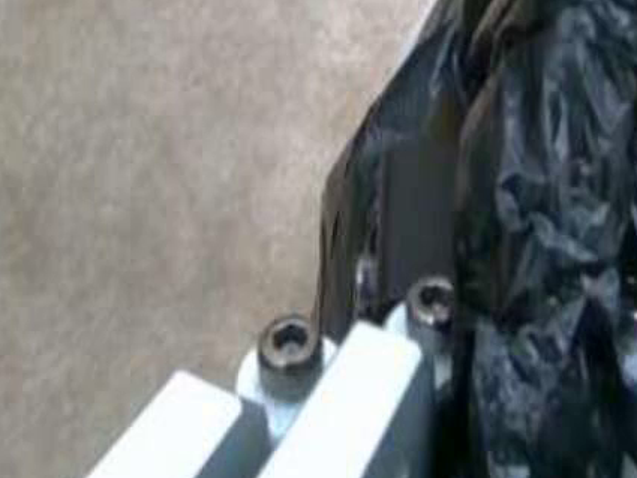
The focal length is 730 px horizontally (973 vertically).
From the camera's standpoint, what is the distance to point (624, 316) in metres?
0.094

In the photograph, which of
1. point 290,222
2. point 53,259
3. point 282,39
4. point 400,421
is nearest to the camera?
point 400,421

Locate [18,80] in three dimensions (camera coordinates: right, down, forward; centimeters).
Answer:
(-19.4, -7.9, 50.3)

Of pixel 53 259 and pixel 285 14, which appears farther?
pixel 285 14

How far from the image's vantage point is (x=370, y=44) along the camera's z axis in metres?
0.601

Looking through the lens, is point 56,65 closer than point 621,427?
No

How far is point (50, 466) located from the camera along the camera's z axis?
414 mm

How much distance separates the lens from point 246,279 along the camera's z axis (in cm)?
48.6

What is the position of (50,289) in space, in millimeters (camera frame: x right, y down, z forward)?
(-152, 20, 452)

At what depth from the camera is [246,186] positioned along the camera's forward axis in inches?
20.26

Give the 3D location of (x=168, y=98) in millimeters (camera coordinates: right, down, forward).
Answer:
(-103, -75, 528)

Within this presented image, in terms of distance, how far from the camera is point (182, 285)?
1.553 feet

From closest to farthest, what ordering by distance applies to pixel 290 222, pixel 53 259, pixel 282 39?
pixel 53 259 < pixel 290 222 < pixel 282 39

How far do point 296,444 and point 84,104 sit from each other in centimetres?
46.2

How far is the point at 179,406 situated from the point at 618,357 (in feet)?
0.181

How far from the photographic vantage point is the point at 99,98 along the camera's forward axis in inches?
20.21

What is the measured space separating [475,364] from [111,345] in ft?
1.249

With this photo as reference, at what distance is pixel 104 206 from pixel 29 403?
0.332ft

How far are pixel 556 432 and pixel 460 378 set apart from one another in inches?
0.54

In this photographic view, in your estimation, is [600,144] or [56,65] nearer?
[600,144]

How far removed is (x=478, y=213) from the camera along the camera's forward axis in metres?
0.103

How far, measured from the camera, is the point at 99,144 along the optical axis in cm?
49.9

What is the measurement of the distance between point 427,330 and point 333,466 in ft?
0.084
